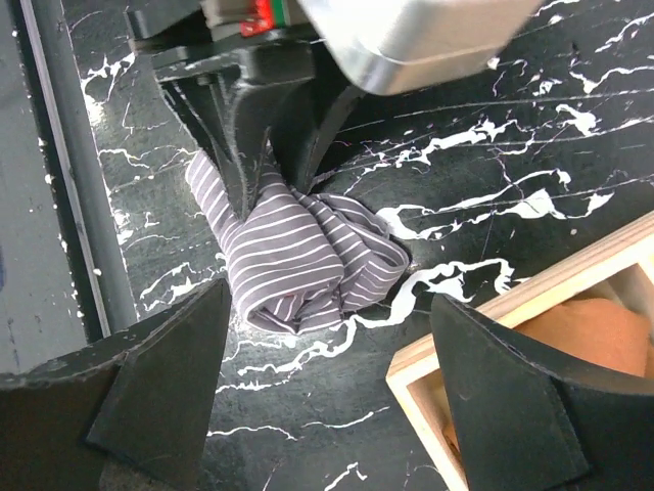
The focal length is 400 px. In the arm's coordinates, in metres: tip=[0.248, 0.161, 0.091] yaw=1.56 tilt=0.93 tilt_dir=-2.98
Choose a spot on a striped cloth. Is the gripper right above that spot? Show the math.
Striped cloth: at (312, 258)
Going straight down, the gripper lands at: (357, 290)
Offset right in the picture ~ -0.019 m
Offset up in the picture ~ 0.017 m
Picture right, in the arm's axes = (cos(yaw), sin(yaw)) = (cos(1.56), sin(1.56)) = (0.011, 1.000)
Picture up, in the arm's axes = (-sin(yaw), cos(yaw)) = (-1.000, 0.011)
Move = offset right * picture right + offset up * picture up = -0.019 * (0.011, 1.000) + 0.017 * (-1.000, 0.011) = (-0.017, -0.019) m
Target = tip + move = (0.248, 0.161) + (-0.017, -0.019) = (0.231, 0.142) m
Length of the move = sqrt((-0.017)**2 + (-0.019)**2) = 0.025 m
Lined up (within 0.02 m)? 0.025 >= 0.02, so no
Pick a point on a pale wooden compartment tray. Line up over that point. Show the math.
Pale wooden compartment tray: at (614, 268)
Going straight down, the gripper lands at: (357, 290)
Offset right in the picture ~ 0.109 m
Offset up in the picture ~ 0.011 m
Picture right, in the arm's axes = (cos(yaw), sin(yaw)) = (cos(1.56), sin(1.56)) = (0.011, 1.000)
Picture up, in the arm's axes = (-sin(yaw), cos(yaw)) = (-1.000, 0.011)
Move = offset right * picture right + offset up * picture up = 0.109 * (0.011, 1.000) + 0.011 * (-1.000, 0.011) = (-0.010, 0.109) m
Target = tip + move = (0.248, 0.161) + (-0.010, 0.109) = (0.238, 0.270) m
Length of the move = sqrt((-0.010)**2 + 0.109**2) = 0.109 m
Lined up already (within 0.02 m)? 0.109 >= 0.02, so no
